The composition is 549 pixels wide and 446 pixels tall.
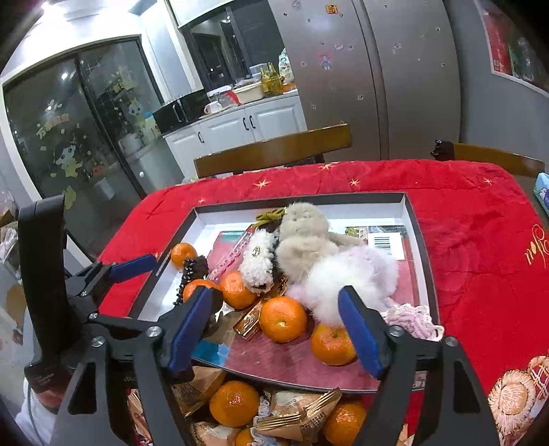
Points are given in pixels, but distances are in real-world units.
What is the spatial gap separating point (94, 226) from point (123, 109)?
1.043 metres

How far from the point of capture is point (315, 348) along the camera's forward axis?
0.464ft

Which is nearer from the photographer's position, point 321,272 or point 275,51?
point 321,272

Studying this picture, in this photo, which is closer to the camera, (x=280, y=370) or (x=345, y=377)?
(x=345, y=377)

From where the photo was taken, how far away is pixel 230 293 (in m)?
0.195

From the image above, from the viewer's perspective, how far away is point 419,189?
10.41 inches

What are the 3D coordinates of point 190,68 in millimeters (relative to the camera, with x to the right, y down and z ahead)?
(-799, -1583, 1455)

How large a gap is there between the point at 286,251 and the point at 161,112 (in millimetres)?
1964

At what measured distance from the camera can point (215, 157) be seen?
0.617m

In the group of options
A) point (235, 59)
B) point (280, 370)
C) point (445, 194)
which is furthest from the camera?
point (235, 59)

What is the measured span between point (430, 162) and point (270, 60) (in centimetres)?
171.1

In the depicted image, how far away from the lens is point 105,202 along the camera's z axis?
1286mm

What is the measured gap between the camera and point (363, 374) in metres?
0.128

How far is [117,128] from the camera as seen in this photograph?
1.255 meters

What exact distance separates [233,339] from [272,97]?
1529mm

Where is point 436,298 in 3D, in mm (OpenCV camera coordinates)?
(128, 51, 125)

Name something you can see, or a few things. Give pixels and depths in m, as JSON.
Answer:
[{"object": "shallow white-lined box tray", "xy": [408, 213], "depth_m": 0.206}]

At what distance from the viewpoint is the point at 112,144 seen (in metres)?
1.234
